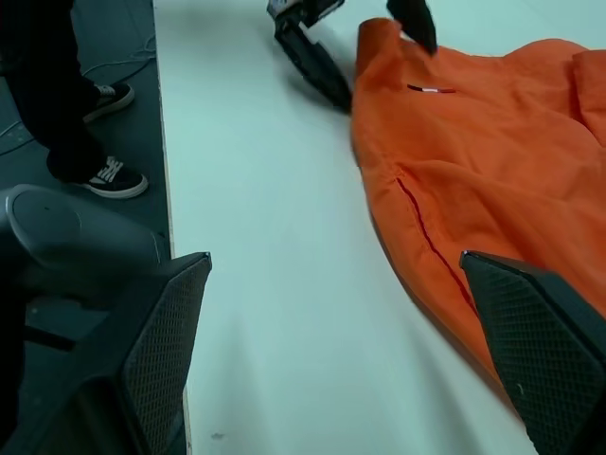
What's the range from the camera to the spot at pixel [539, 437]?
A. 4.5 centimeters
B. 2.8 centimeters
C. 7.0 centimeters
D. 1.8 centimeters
C
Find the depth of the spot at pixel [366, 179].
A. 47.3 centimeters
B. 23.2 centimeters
B
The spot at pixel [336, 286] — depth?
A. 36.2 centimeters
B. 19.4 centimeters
B
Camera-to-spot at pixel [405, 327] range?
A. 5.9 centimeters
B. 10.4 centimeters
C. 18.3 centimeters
C
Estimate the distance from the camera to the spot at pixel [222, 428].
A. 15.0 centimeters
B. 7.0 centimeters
A
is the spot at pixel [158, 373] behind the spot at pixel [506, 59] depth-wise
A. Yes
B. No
B
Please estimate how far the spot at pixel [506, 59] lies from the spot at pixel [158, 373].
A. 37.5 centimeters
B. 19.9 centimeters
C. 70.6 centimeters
A
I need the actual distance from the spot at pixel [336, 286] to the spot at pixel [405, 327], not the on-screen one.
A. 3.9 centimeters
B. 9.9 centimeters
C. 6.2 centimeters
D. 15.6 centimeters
A
